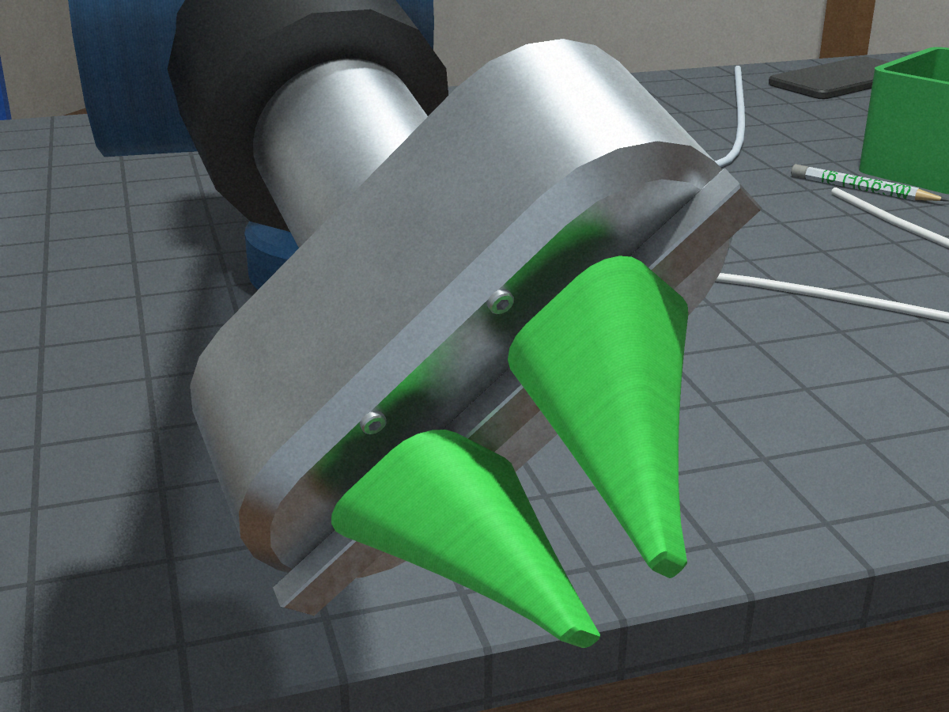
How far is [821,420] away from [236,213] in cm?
43.1

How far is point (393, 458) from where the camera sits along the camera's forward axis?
0.23 meters

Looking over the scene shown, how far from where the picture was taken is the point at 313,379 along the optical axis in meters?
0.23

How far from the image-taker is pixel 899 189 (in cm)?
84.6

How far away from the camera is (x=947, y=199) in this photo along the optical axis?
833 millimetres

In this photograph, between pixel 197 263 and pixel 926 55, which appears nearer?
pixel 197 263

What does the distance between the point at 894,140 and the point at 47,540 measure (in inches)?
25.93

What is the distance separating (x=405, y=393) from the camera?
227 millimetres

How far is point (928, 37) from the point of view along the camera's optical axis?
3382mm

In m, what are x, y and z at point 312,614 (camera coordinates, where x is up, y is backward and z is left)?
(-0.055, -0.253, 0.034)

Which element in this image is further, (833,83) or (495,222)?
(833,83)

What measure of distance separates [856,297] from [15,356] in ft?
1.53

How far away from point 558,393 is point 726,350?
44.0cm

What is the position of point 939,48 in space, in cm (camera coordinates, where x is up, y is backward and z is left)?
(23.8, -92.7, -36.1)

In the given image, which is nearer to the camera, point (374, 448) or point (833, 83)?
point (374, 448)

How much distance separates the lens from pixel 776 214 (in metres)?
0.82

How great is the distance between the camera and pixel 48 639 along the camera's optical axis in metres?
0.43

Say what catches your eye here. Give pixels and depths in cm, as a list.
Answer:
- phone (829, 78): 111.7 cm
